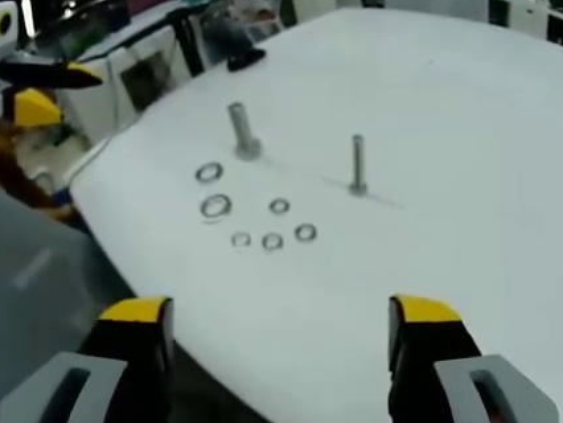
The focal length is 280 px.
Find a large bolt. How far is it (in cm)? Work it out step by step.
Pixel: (250, 147)
Opposite edges: (240, 103), (250, 161)
Apparent size = sqrt((250 - 240)**2 + (161 - 103)**2) = 59 px
Actual size ~ 7.0 cm
Distance from the camera = focal length * actual size / apparent size = 280 * 7.0 / 59 = 33.2 cm
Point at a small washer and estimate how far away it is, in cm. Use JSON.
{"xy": [305, 233], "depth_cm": 23.9}
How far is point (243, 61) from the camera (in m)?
0.59
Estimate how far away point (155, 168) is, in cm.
37.3
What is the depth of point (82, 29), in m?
3.22
